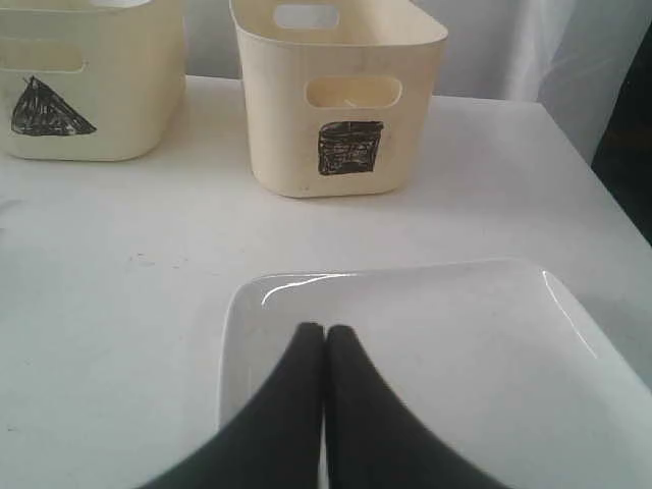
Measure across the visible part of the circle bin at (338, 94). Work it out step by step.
Real size ≈ 15.3 cm
Edges: (246, 98), (429, 98)
Size in the image = 429 - 246 = 183 px
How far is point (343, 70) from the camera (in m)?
0.382
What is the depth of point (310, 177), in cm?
46.1
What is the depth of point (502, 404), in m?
0.304
